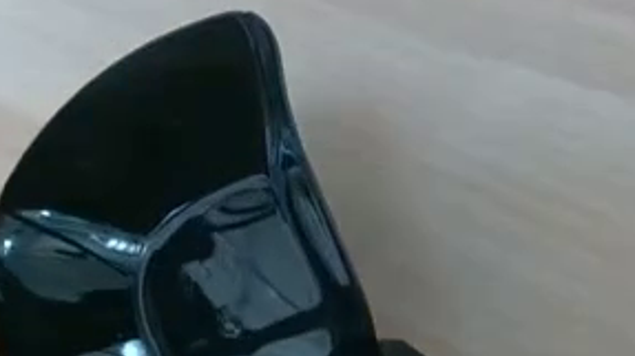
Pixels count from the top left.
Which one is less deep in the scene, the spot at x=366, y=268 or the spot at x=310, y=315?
The spot at x=310, y=315

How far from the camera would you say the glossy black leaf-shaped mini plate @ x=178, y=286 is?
0.106 metres

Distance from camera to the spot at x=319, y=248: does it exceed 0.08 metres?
Yes

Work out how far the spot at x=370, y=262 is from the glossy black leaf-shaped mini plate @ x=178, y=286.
0.042 metres

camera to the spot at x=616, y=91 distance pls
0.122 metres

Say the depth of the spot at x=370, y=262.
0.134 metres

